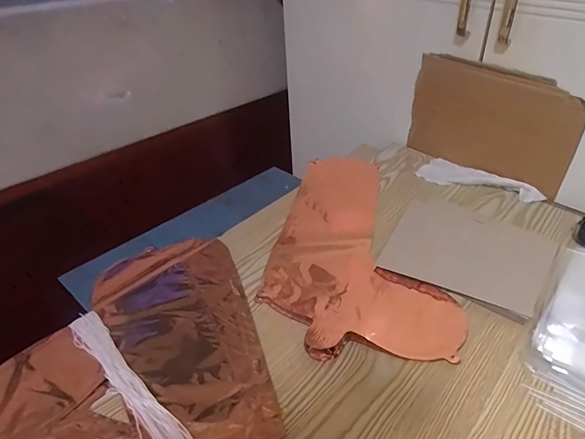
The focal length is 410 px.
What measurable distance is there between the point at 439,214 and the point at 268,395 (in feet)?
1.257

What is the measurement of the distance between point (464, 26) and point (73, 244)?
0.781m

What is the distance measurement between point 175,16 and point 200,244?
2.178ft

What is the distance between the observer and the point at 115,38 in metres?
0.872

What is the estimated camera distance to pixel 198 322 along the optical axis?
0.474m

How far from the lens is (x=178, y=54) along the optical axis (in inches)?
42.60

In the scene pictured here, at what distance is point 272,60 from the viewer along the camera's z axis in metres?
1.255

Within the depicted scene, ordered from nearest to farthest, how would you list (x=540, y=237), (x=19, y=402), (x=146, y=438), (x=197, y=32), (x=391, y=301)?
(x=146, y=438) → (x=19, y=402) → (x=391, y=301) → (x=540, y=237) → (x=197, y=32)

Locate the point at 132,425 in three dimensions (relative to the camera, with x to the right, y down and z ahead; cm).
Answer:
(-14.6, 18.8, 39.3)

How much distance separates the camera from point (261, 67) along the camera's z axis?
1.243 meters

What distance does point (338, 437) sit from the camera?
372 millimetres

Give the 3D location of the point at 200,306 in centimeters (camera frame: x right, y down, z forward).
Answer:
(-10.7, 10.3, 49.6)

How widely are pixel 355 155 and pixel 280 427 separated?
1.791ft

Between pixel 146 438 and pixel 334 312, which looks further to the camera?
pixel 334 312

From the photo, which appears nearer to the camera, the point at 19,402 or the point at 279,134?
the point at 19,402

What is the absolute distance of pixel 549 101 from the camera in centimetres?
59.6

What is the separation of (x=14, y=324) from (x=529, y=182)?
970 mm

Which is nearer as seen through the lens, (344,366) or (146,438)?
(146,438)

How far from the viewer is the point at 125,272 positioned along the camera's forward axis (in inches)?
22.35

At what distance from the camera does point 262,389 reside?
414 millimetres

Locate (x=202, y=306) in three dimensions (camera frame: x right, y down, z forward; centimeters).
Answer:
(-10.5, 10.3, 49.9)

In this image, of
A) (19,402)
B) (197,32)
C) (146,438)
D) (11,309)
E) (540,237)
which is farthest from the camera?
(197,32)

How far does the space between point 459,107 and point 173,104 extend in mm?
791
